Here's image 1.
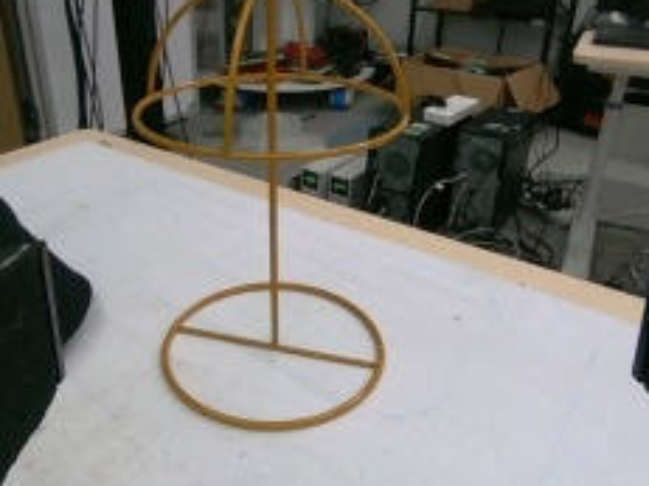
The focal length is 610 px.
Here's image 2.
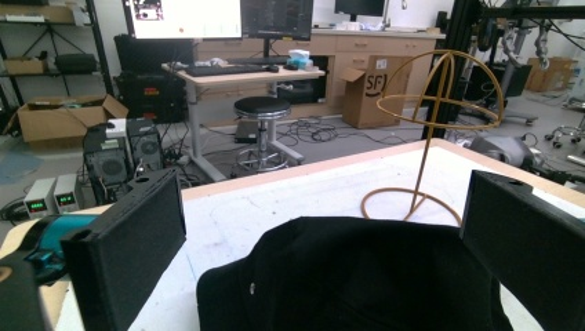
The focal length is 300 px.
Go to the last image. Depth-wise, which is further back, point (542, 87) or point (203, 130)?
It's point (542, 87).
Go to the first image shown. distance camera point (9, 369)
Maybe 0.078 meters.
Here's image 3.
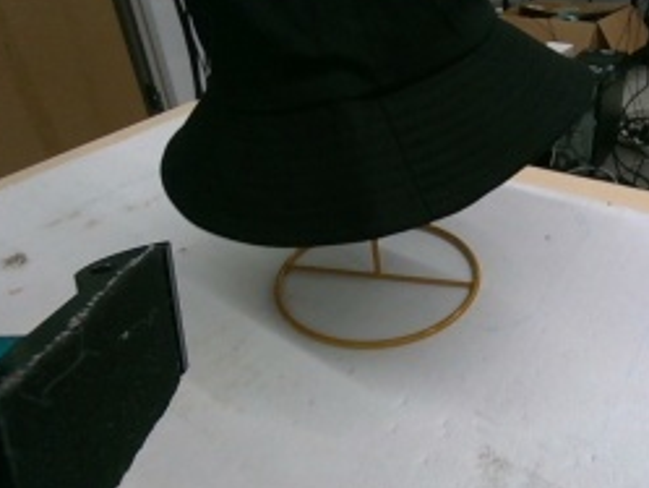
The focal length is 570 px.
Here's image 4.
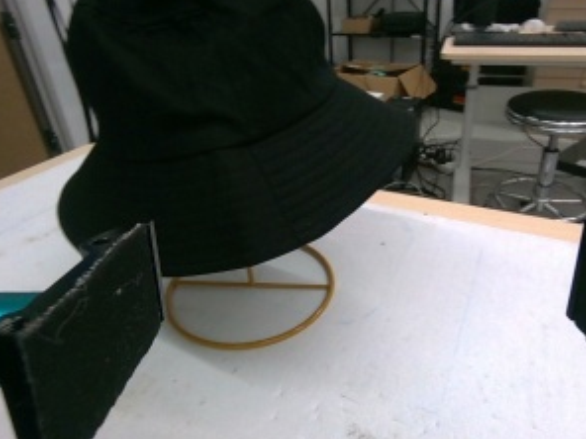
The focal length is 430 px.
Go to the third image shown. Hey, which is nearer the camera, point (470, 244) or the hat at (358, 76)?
That's the hat at (358, 76).
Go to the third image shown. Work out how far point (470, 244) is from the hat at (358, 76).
roughly 0.230 meters
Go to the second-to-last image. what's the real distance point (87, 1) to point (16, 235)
About 1.448 meters apart.
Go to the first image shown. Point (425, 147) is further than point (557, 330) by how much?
Looks like 1.244 meters.
